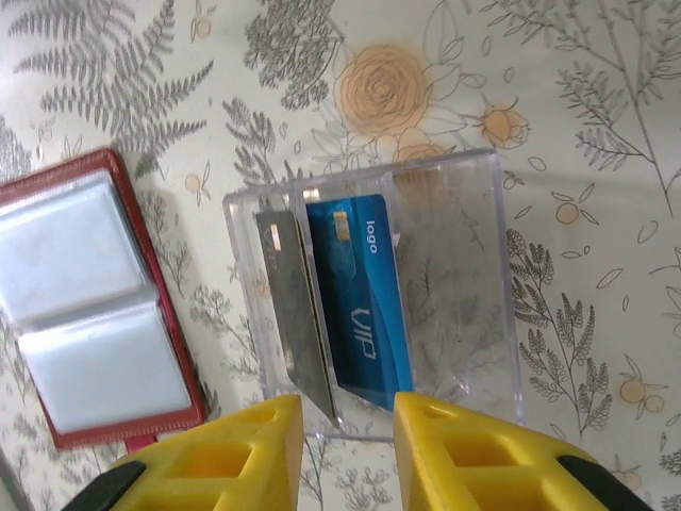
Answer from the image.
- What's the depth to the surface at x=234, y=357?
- About 22.5 cm
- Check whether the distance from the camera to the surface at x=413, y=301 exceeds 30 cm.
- No
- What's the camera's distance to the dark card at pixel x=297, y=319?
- About 16.8 cm
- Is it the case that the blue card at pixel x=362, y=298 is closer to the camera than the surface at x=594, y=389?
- Yes
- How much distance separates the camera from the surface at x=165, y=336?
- About 22.0 cm
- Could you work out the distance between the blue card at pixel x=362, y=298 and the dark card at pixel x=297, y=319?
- About 3.1 cm
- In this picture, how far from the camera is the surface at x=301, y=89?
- About 19.3 cm
